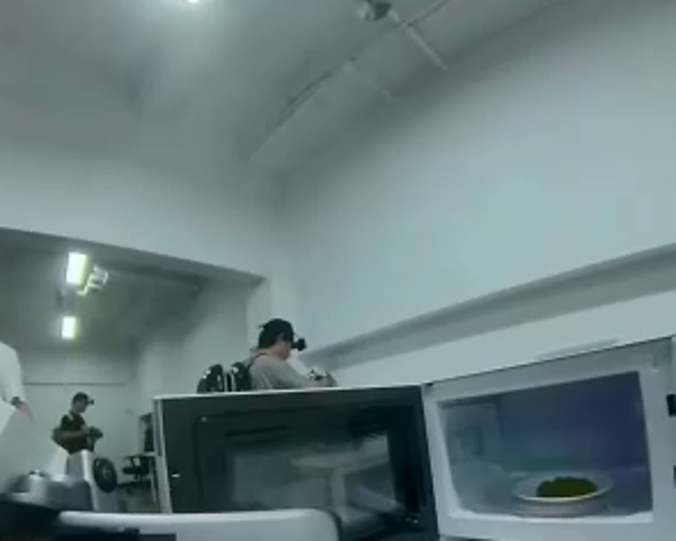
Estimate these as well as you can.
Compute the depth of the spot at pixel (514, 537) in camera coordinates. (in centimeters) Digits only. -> 31.1
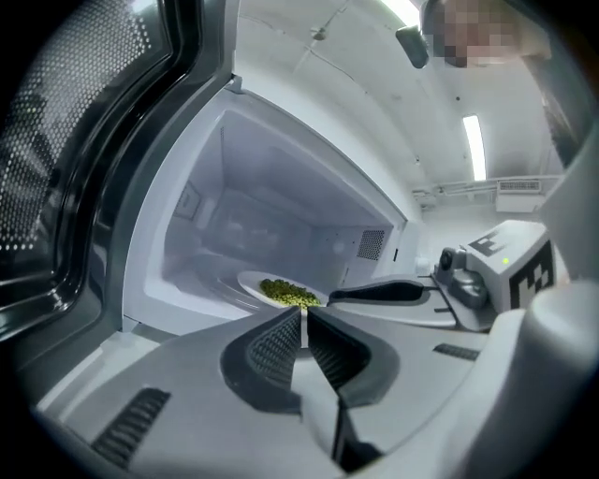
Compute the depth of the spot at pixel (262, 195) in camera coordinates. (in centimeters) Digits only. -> 33.9
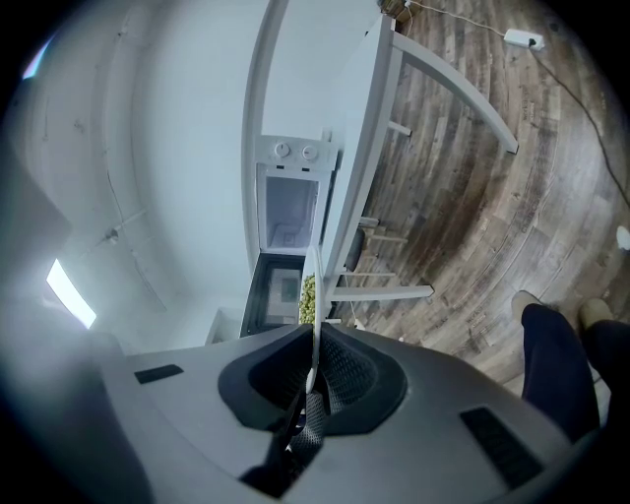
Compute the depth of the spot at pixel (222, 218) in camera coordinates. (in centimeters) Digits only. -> 153.5
